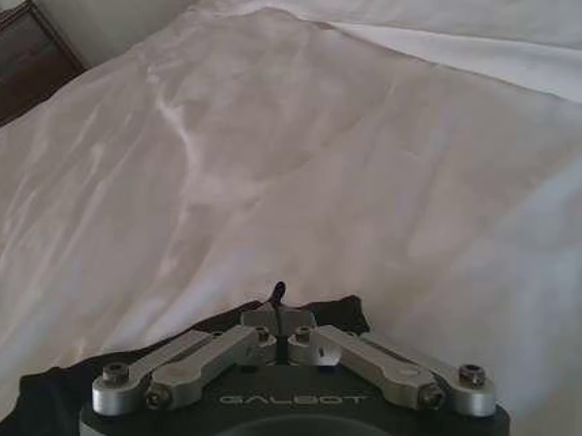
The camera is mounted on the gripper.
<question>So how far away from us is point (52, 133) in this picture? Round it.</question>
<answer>1.03 m</answer>
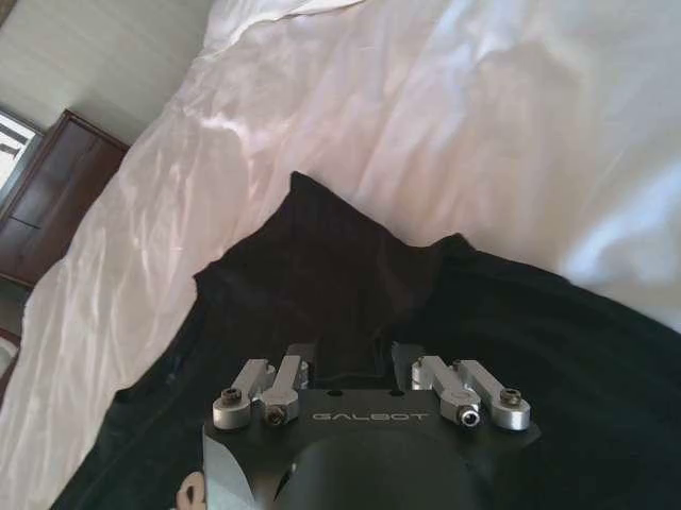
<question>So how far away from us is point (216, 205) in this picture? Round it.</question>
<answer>0.59 m</answer>
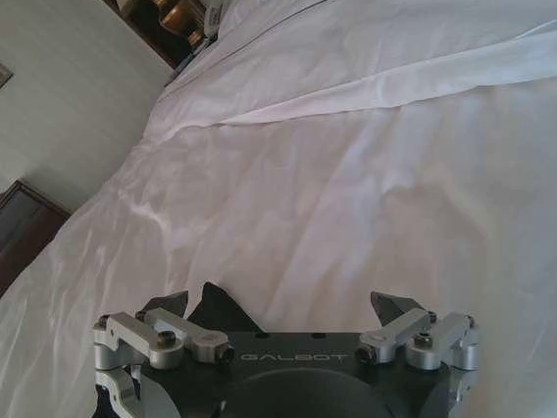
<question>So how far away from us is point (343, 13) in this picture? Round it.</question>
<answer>0.50 m</answer>
